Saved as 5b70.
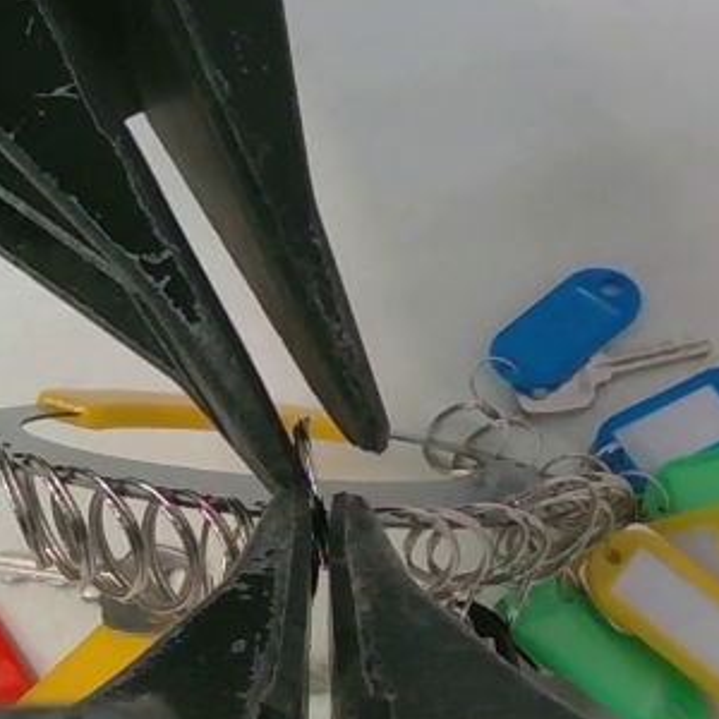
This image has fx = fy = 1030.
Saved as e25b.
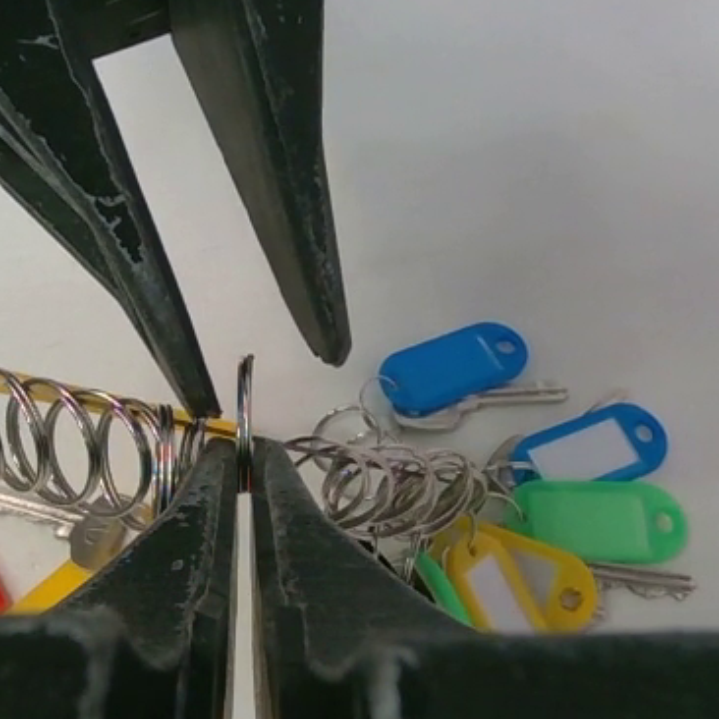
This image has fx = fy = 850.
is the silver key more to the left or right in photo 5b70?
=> right
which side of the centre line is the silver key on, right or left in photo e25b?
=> right
